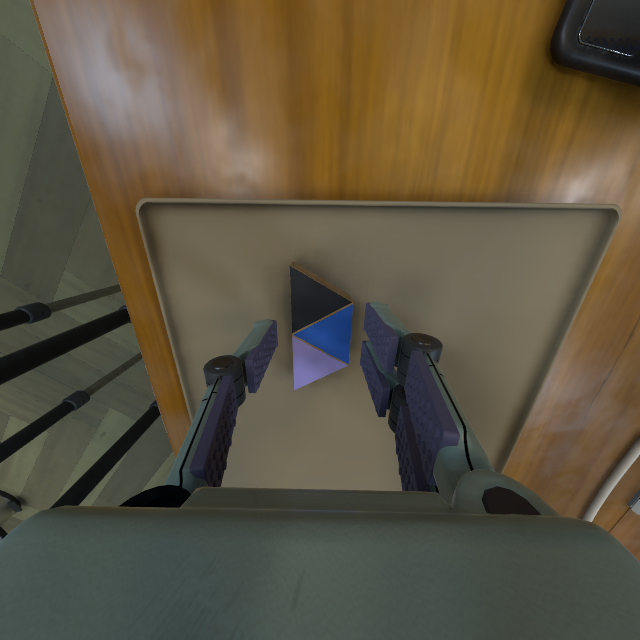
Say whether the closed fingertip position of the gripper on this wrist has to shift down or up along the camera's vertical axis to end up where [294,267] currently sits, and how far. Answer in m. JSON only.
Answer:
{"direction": "up", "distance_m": 0.049}

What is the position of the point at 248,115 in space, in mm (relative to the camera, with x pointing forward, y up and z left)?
(134, 122, 43)

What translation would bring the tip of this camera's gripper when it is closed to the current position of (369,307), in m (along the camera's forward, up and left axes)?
(0.000, 0.023, -0.029)

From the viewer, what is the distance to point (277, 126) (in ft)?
0.446

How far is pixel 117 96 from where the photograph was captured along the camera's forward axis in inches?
5.17

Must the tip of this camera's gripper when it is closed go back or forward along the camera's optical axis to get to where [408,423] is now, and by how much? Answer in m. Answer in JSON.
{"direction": "back", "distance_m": 0.045}

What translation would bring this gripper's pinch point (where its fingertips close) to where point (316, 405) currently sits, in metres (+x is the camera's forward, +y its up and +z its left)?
(0.081, -0.065, 0.003)

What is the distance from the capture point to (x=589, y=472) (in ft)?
0.809

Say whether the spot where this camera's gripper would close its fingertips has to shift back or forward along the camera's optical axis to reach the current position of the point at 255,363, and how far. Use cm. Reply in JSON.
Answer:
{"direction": "back", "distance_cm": 2.9}

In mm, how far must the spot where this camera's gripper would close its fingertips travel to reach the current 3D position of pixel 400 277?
83

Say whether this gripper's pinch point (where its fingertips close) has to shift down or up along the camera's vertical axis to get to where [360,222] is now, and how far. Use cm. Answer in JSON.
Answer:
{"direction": "up", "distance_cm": 8.1}

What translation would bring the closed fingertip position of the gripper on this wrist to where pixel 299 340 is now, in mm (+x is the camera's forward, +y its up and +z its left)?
(33, 0, 15)

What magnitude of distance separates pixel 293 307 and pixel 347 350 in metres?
0.051

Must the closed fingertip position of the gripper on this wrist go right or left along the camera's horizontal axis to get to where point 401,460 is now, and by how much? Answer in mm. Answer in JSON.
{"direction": "right", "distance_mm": 29}

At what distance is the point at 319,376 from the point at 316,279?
0.075 m

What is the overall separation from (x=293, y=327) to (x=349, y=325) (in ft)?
0.130

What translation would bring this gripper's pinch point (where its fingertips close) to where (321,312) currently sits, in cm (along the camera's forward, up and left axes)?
(2.5, 2.0, -0.1)

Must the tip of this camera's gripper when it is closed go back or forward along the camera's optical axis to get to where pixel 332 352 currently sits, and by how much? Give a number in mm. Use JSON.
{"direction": "forward", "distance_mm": 37}

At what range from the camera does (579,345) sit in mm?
189

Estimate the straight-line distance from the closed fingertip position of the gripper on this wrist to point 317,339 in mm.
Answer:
33
